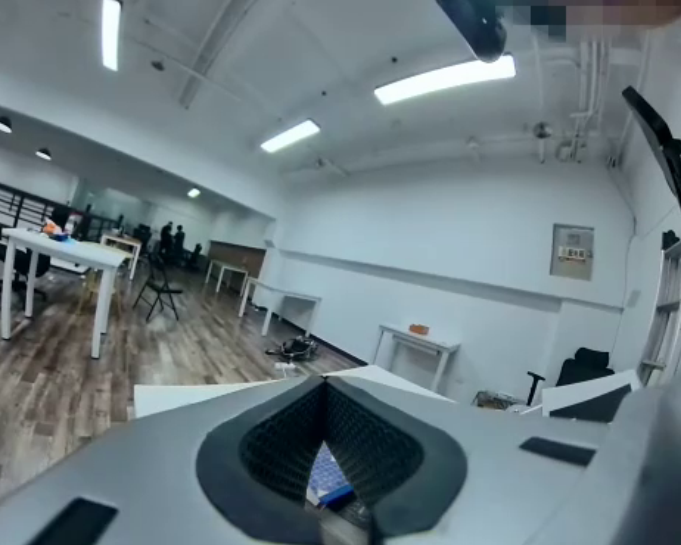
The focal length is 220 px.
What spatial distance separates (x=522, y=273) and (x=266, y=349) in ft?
9.864

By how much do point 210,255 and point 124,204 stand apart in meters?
2.704

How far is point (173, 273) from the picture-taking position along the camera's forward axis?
15.562 feet

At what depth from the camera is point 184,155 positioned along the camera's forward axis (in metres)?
3.074

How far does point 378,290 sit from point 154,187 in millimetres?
5631

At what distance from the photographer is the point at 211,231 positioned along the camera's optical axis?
548.5 cm

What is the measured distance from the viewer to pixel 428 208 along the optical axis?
2.783 m

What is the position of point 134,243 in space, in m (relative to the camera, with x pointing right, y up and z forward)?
(-3.758, 0.519, 3.123)

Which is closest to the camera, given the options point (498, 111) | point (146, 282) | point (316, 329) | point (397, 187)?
point (498, 111)

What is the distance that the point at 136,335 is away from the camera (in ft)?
5.175

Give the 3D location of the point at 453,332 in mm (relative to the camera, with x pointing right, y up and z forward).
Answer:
(1295, -683, 2398)

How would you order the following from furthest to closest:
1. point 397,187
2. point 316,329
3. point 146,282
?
point 316,329
point 397,187
point 146,282

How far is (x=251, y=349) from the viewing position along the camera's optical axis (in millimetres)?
2401

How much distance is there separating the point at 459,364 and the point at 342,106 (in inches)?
137.00

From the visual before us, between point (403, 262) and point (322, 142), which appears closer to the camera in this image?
point (403, 262)

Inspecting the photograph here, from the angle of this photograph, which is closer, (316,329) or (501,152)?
(501,152)

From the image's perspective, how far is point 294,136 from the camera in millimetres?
2611

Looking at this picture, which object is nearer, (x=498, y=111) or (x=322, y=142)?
(x=498, y=111)

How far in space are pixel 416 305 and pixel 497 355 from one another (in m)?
1.095

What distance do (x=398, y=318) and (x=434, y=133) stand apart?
7.904 feet

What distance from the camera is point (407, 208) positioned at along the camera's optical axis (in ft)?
9.743

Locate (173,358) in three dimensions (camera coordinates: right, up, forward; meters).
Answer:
(-1.409, -0.750, 1.537)

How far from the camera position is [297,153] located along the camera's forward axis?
387.4cm
